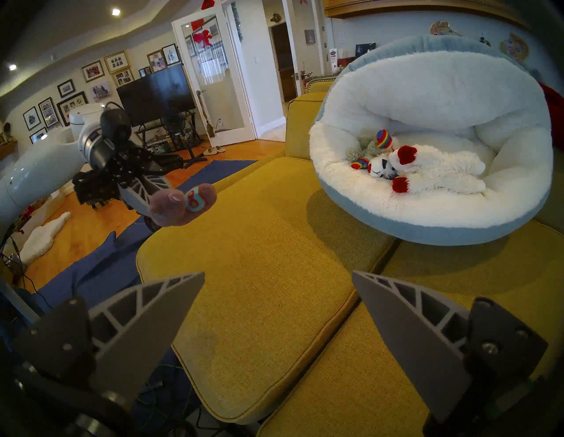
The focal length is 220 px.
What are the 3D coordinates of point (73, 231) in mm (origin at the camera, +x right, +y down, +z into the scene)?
(-2583, 204, 2293)

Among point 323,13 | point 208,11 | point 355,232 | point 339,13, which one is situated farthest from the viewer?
point 208,11

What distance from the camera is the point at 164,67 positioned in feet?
12.394

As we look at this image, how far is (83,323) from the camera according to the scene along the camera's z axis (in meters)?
0.050

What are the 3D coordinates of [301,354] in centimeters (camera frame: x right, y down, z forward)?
(3.7, 22.3, 32.5)

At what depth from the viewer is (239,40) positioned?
2800 mm

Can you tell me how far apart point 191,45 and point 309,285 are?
3.933m

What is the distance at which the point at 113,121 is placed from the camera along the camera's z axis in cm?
22.3

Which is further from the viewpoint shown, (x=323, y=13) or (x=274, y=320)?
(x=323, y=13)

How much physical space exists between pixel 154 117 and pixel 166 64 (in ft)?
3.662

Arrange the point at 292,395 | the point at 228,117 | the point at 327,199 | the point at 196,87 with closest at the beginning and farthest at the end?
the point at 292,395, the point at 327,199, the point at 196,87, the point at 228,117

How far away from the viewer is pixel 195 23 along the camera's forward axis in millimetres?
2635

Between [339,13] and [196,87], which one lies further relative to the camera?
[196,87]

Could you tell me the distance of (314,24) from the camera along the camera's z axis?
1.779 meters

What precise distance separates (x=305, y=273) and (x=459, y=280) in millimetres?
271

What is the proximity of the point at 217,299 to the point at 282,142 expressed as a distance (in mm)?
3063

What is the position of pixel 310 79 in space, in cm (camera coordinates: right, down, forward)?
(25.2, -108.4, 161.4)

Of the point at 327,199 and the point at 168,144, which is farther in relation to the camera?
the point at 168,144

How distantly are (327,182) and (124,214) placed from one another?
2.684 m

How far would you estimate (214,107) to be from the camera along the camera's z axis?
11.442ft

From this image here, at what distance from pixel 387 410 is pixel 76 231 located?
335.1cm

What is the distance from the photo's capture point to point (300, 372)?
1.064 feet

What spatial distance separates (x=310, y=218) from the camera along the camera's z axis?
521 millimetres
